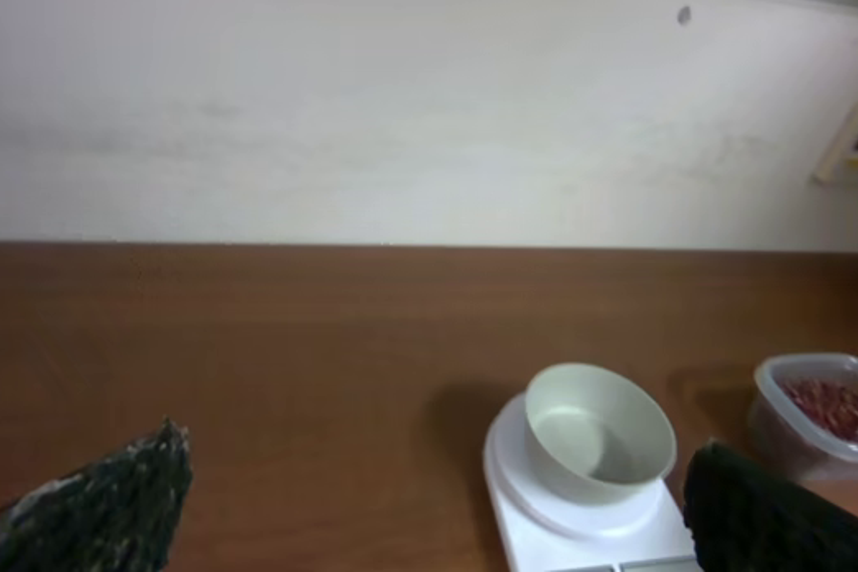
**Question:** Which sideways direction should the gripper take to stay clear of the white bowl seen at 600,434?
**Answer:** left

**Question:** In the camera image, which side of the gripper is the white scale seen at 564,536 on: left or right?
**Answer:** right

**Question:** Which direction in the image, down or up, should the white bowl seen at 600,434 be moved toward the white scale seen at 564,536?
**Answer:** down

